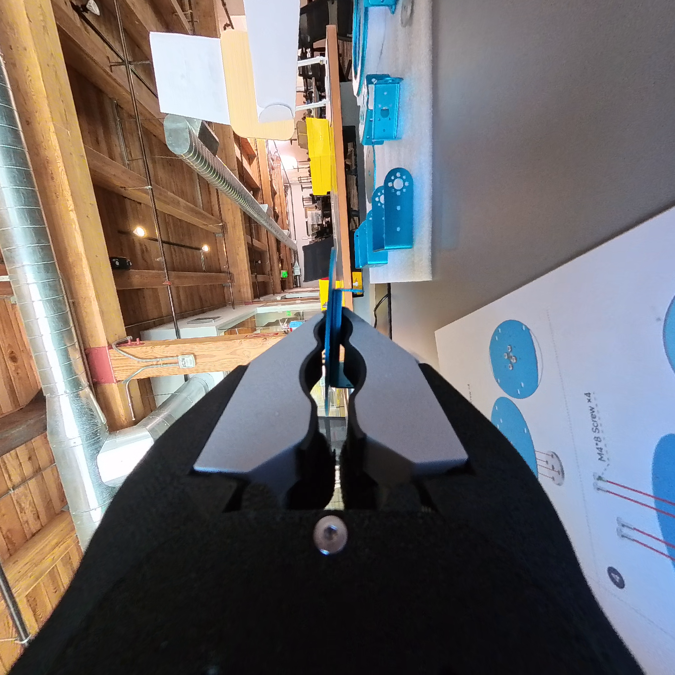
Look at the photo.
camera depth of the thin blue metal plate at (332, 340) (m)	0.12
the spot at pixel (339, 194) depth (from camera) (m)	1.08
the spot at pixel (35, 471) range from camera (m)	2.44
the spot at pixel (26, 327)/the spot at pixel (522, 346) closer to camera	spot at pixel (522, 346)
sensor-to-spot at pixel (17, 94) distance (m)	2.06
the spot at pixel (162, 117) distance from viewpoint (m)	4.31
distance the spot at pixel (162, 117) to the thin blue metal plate at (332, 340) (m)	5.99
